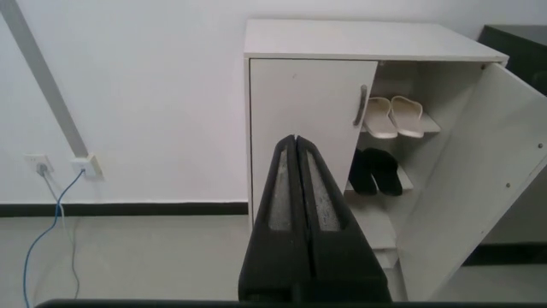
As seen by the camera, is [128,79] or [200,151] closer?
[128,79]

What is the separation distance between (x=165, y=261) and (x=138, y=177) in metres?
0.32

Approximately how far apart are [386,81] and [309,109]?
0.40 meters

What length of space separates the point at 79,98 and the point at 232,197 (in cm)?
59.5

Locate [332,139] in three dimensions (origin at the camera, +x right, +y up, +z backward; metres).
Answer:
(0.131, 0.041, -0.611)

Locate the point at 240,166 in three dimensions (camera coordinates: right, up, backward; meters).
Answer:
(-0.113, -0.031, -0.999)

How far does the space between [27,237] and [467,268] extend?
1.65 meters

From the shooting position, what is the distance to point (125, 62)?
0.75 meters

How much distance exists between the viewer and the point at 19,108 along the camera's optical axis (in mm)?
827

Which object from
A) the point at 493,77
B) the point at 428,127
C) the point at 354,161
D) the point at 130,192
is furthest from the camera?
the point at 130,192

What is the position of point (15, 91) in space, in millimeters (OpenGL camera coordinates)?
(-734, 188, -797)

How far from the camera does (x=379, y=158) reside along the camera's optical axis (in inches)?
34.79

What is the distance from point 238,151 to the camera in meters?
0.96

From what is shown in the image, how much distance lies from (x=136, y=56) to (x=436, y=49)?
0.71 meters

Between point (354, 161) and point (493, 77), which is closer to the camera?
point (493, 77)

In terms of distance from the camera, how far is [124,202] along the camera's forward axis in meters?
1.08

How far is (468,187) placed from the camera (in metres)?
0.62

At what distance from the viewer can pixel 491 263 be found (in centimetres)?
104.3

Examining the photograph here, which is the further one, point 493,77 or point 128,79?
point 128,79

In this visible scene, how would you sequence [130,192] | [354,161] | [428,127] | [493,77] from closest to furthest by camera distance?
[493,77]
[428,127]
[354,161]
[130,192]

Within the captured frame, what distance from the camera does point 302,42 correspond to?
53.3cm

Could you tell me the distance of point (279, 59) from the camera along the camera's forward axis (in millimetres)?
491

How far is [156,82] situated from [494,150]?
831 millimetres
